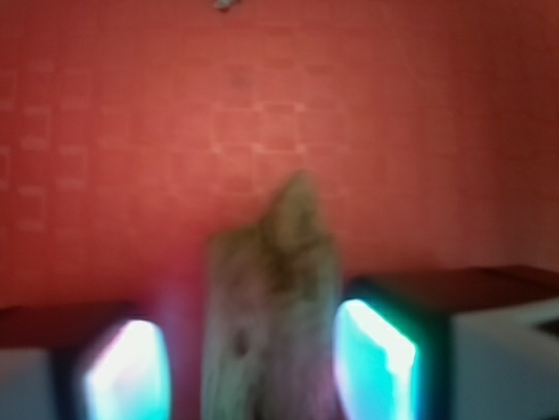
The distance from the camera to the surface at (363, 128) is 76 millimeters.
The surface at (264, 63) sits 73 millimeters from the camera.
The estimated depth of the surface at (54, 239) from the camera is 68 millimeters.
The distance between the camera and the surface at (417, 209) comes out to 77 millimeters.
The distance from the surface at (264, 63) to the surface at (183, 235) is 41 millimeters.
